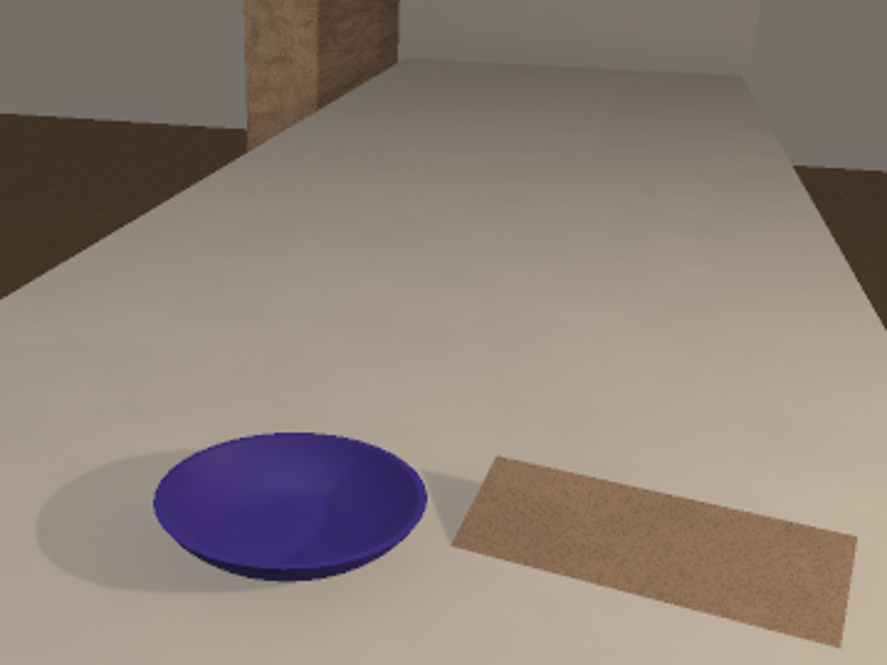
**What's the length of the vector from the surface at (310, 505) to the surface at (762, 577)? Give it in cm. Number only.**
16.9

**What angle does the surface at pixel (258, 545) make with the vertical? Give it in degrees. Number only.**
90

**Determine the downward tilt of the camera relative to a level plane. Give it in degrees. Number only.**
21

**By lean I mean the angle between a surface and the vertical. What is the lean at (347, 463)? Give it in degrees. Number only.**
42

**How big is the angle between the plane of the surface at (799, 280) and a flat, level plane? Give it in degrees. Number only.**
0

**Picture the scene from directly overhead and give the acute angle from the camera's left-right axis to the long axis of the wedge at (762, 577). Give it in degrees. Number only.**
21

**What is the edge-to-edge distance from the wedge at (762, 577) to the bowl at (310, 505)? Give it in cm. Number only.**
2.0

